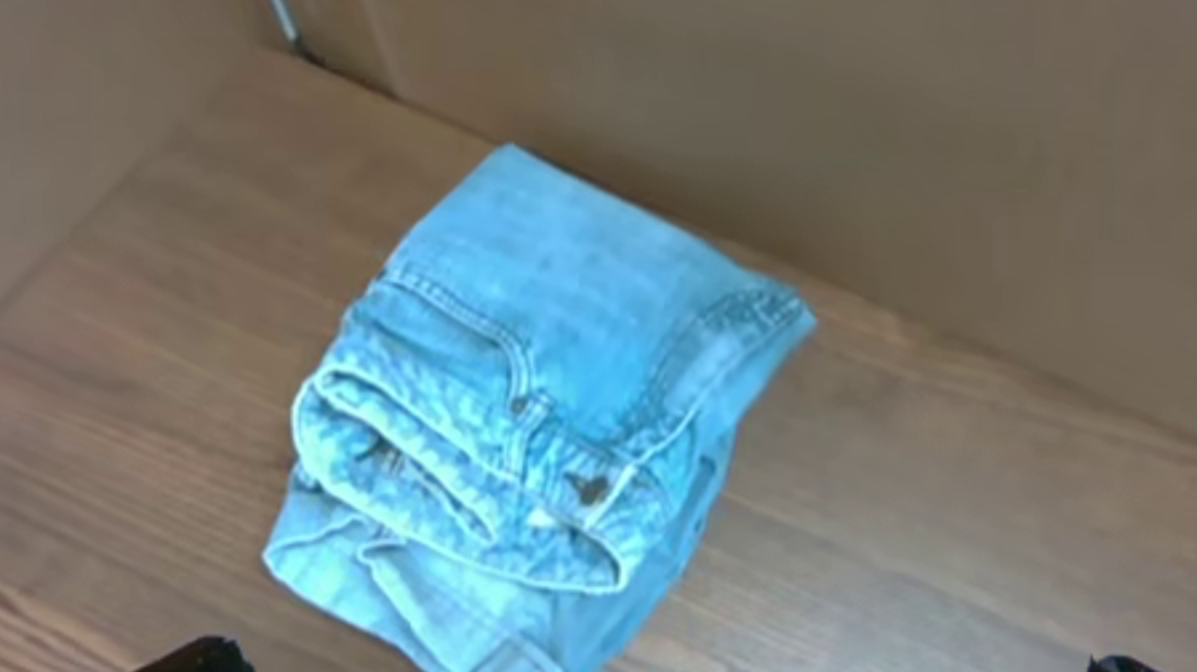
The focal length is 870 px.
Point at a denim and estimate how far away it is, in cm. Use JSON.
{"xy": [563, 348], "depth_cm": 47.4}
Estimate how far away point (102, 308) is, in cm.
51.5
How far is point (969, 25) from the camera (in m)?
0.359
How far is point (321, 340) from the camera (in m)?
0.521
